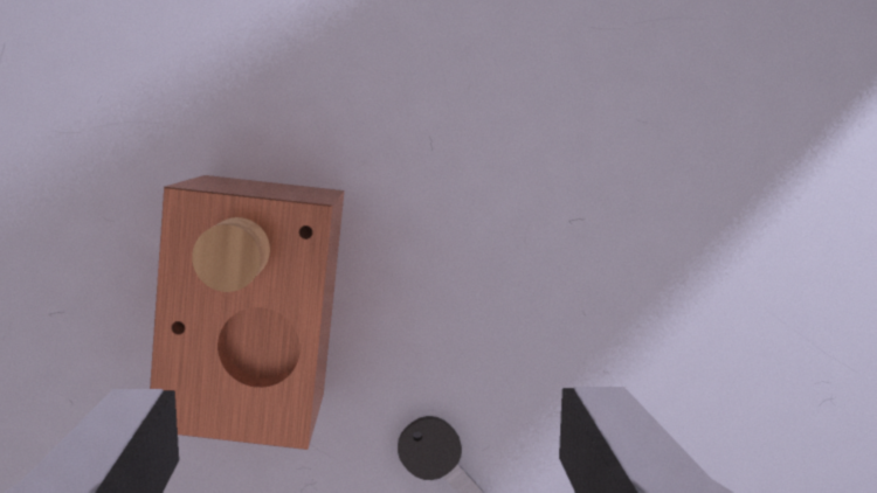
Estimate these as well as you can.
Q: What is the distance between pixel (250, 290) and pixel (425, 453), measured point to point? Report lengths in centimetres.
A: 10.5cm
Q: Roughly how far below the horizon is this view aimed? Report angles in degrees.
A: 80 degrees
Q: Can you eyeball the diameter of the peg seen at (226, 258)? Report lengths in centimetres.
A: 2.0cm
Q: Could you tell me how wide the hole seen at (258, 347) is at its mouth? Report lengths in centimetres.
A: 2.7cm
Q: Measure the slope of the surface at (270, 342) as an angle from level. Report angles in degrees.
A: 0 degrees
